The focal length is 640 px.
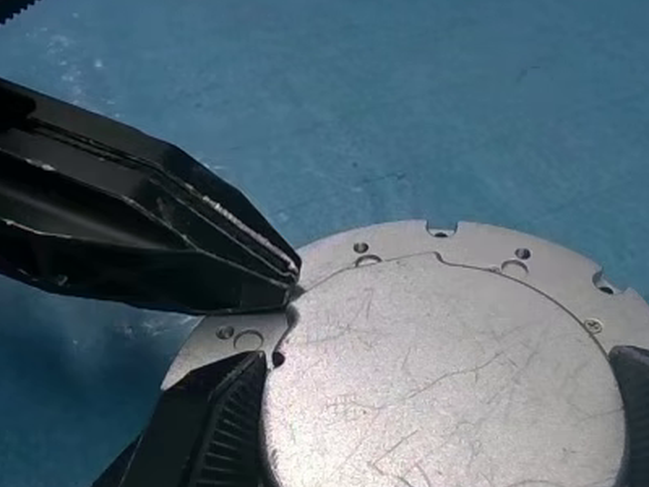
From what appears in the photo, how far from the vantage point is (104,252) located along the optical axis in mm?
106

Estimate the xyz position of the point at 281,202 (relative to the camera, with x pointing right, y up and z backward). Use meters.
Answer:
(-0.013, 0.012, -0.195)

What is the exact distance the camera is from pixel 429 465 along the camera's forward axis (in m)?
0.088

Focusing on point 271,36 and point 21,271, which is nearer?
point 21,271

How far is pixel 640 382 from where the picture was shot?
0.302ft

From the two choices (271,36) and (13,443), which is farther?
(271,36)

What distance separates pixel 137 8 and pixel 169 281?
0.201 meters

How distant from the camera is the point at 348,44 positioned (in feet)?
0.832

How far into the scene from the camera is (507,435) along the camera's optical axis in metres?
0.091

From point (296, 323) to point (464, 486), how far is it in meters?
0.039

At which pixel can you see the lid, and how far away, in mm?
(437, 430), 92 mm

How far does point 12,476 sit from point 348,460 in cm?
8.8

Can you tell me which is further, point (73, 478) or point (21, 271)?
point (73, 478)

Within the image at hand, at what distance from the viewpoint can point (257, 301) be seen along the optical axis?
113mm

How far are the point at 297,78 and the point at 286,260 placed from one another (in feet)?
0.443

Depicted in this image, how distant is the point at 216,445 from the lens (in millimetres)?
80

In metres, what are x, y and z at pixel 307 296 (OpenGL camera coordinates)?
(-0.003, -0.009, -0.113)

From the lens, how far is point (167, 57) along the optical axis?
0.250 metres
